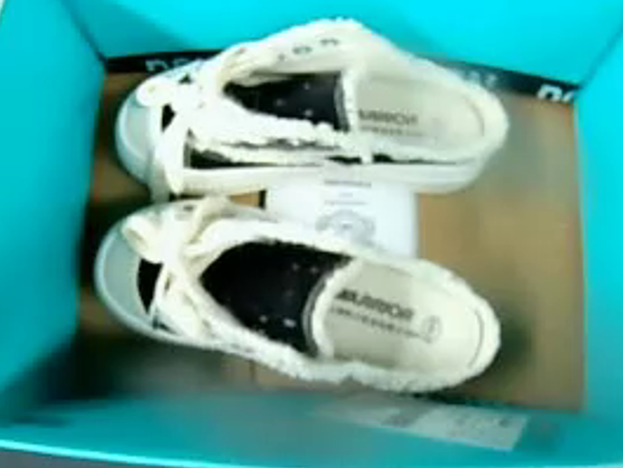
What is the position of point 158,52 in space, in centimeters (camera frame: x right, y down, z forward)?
(-11.7, -14.5, 35.8)

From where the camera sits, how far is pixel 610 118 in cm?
31.1

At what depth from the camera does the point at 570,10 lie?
278 mm

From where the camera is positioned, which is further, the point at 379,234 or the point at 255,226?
the point at 379,234

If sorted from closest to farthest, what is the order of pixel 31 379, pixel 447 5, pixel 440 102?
pixel 31 379 → pixel 447 5 → pixel 440 102

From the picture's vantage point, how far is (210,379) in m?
0.330

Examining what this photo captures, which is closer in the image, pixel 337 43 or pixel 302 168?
pixel 337 43

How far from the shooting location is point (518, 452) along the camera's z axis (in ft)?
0.621

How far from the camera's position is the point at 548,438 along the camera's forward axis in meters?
0.216

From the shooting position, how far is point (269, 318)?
0.270 meters

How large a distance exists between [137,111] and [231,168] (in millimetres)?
77

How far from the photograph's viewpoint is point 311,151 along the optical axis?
290 mm

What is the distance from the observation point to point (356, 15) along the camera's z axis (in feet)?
1.034

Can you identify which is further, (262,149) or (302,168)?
(302,168)

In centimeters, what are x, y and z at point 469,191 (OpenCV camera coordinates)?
(11.5, -3.4, 35.6)

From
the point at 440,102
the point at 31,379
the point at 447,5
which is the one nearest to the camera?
the point at 31,379

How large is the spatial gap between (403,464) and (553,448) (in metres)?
0.080

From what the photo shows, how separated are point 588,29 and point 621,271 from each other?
0.562ft

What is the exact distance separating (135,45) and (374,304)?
0.262 meters

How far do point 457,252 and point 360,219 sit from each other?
73 millimetres

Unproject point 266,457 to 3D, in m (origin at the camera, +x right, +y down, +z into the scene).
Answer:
(-0.019, 0.091, 0.188)

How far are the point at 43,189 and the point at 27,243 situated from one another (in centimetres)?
4.1

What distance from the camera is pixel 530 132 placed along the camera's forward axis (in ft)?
1.187
